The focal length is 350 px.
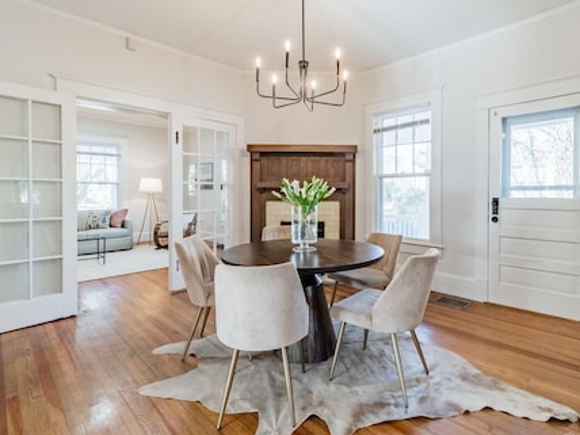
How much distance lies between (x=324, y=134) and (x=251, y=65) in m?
1.24

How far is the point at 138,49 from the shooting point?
12.1 feet

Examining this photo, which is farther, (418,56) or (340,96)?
(340,96)

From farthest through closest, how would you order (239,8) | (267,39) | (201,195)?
(201,195) → (267,39) → (239,8)

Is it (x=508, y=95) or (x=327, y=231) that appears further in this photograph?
(x=327, y=231)

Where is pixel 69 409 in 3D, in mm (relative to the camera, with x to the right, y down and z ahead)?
(-1136, 1000, 2036)

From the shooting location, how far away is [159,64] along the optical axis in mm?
3842

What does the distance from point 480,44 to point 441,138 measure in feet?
3.31

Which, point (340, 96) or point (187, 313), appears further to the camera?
point (340, 96)

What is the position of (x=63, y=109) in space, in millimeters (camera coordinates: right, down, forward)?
(-1997, -985, 3296)

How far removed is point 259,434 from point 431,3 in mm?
3328

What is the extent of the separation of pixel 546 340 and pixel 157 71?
4.41m

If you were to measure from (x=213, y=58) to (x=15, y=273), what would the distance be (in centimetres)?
287

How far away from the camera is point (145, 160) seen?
8.25 m

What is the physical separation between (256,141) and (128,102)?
4.98ft

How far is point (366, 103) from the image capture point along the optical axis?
434 cm

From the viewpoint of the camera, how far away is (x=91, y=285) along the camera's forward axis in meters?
4.62

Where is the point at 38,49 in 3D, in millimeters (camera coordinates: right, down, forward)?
(-2134, -1462, 3165)

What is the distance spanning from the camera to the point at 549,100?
283cm

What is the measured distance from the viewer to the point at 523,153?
3088mm

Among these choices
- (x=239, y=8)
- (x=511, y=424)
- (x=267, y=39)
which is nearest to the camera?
(x=511, y=424)

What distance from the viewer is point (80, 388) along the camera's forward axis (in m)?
2.25

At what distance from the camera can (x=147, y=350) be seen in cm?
273
